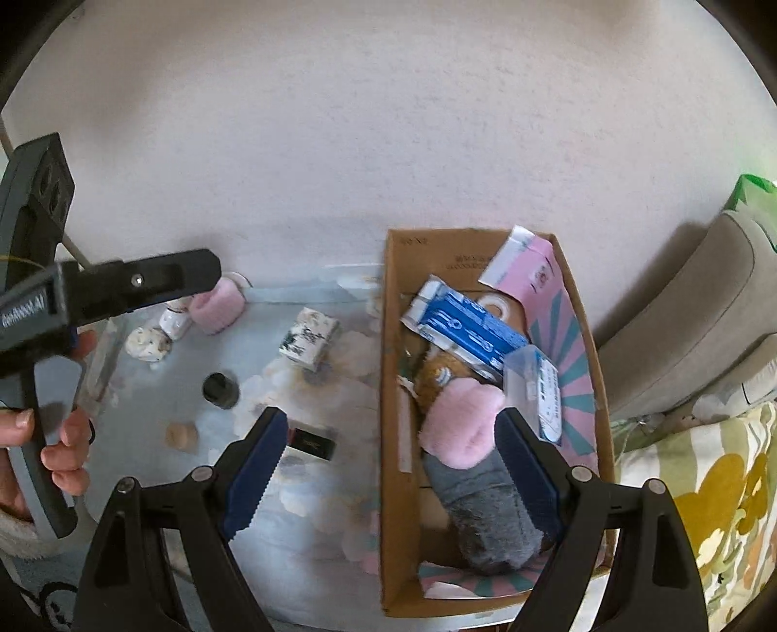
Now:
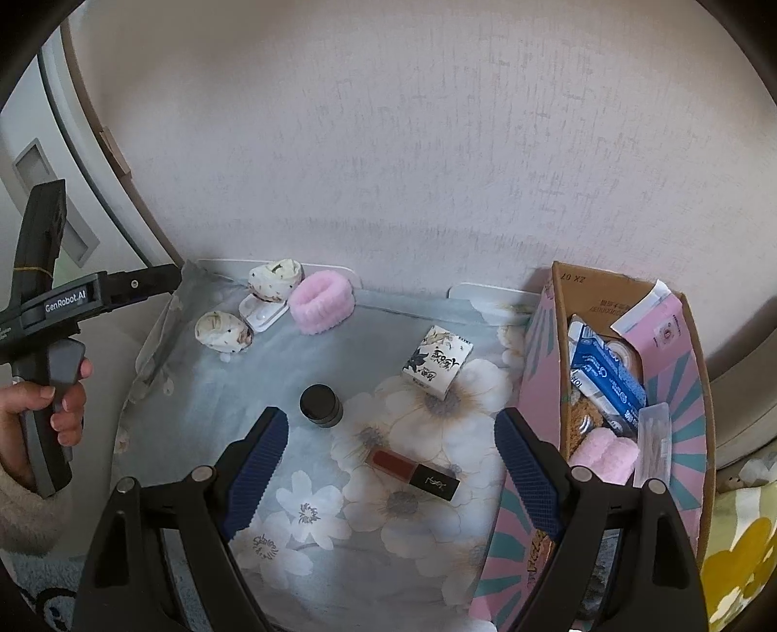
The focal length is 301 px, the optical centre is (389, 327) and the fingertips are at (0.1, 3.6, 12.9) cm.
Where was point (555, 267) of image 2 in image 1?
[389, 235]
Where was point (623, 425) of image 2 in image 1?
[494, 373]
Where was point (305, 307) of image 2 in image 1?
[201, 311]
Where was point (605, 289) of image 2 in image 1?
[455, 245]
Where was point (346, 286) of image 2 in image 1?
[233, 288]
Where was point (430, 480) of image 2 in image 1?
[306, 441]
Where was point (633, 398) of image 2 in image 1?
[505, 346]
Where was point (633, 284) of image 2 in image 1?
[484, 234]
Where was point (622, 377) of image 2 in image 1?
[488, 327]
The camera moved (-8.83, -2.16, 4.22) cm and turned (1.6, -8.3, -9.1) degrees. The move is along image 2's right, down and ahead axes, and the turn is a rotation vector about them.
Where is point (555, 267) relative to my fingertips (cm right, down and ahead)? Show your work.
Same point in image 1: (389, 235)
Lens distortion: too large to triangulate
Depth ≈ 22.0 cm
Right of the camera ≈ 13.9 cm
Down from the camera ≈ -5.0 cm
Offset = (right, down, depth) - fingertips = (13.9, -5.0, 22.0) - (0.1, 3.6, 12.9) = (13.8, -8.6, 9.1) cm
Is that point where the fingertips would close? no
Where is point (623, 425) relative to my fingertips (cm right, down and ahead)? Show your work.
Same point in image 1: (494, 373)
Lens distortion: too large to triangulate
Depth ≈ 19.5 cm
Right of the camera ≈ 20.8 cm
Down from the camera ≈ 8.7 cm
Offset = (right, down, depth) - fingertips = (20.8, 8.7, 19.5) - (0.1, 3.6, 12.9) = (20.7, 5.1, 6.6) cm
Is that point where the fingertips would close? no
